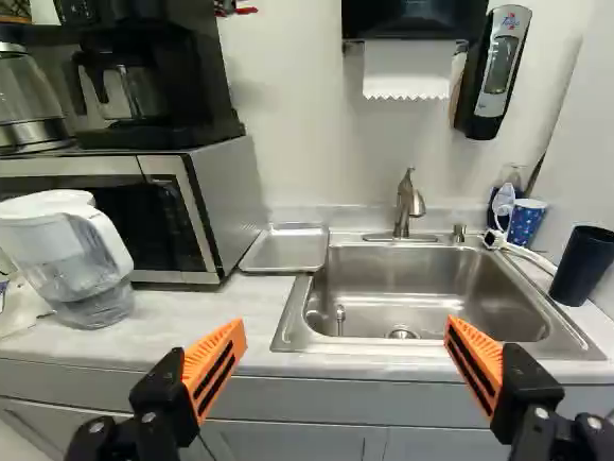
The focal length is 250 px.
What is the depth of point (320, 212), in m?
0.93
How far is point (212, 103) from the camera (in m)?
0.59
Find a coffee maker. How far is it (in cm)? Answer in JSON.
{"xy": [132, 90], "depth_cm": 53.5}
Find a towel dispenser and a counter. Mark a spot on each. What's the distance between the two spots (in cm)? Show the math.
Towel dispenser: pixel (413, 23), depth ≈ 50.8 cm
Counter: pixel (174, 340), depth ≈ 50.8 cm
Difference across the image ≈ 80.6 cm
Depth difference = 50.8 − 50.8 = 0.0 cm
Straight-line distance = √(difference across the image² + depth difference²) = √(80.6² + 0.0²) = 80.6 cm
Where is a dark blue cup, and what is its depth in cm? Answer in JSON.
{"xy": [588, 266], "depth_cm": 52.0}
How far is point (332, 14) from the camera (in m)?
0.66
